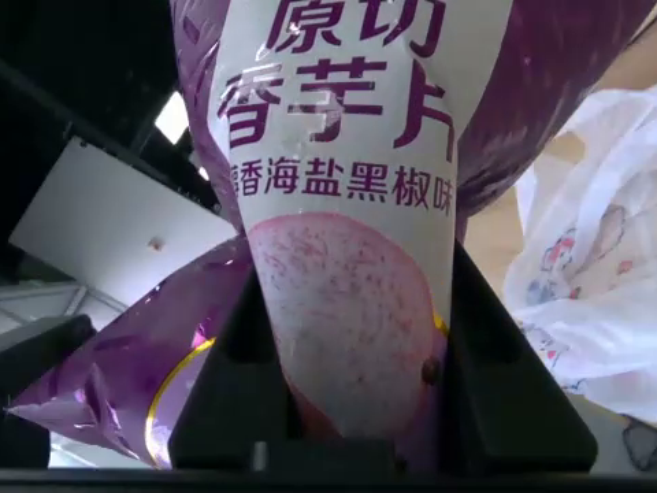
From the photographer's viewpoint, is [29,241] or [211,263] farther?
[29,241]

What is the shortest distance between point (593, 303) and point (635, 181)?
0.179 m

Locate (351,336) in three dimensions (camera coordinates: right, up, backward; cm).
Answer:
(0.4, -1.5, -7.5)

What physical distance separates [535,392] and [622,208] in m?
0.505

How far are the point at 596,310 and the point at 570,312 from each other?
0.072 ft

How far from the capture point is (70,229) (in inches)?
126.89

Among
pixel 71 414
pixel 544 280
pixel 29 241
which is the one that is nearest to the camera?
pixel 71 414

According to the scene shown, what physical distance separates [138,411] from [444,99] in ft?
0.308

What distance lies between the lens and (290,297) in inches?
2.98

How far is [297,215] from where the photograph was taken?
2.94 inches

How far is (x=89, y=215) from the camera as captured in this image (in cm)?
321.5

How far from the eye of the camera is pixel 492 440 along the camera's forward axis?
0.215 ft

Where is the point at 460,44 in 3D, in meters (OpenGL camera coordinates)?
(0.023, 0.036, -0.080)

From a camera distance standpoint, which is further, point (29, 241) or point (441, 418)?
point (29, 241)

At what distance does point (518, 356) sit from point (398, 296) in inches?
0.97

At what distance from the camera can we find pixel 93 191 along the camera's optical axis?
10.526ft

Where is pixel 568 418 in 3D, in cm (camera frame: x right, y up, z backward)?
(3.7, -2.7, -6.9)

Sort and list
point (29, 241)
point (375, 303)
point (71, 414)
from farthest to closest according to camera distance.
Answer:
point (29, 241)
point (71, 414)
point (375, 303)

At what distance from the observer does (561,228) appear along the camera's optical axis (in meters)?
0.526

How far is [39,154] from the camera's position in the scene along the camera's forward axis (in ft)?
11.100

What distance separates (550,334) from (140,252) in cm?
318.0

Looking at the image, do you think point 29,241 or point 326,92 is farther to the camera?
point 29,241

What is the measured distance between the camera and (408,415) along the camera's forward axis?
7.7 centimetres
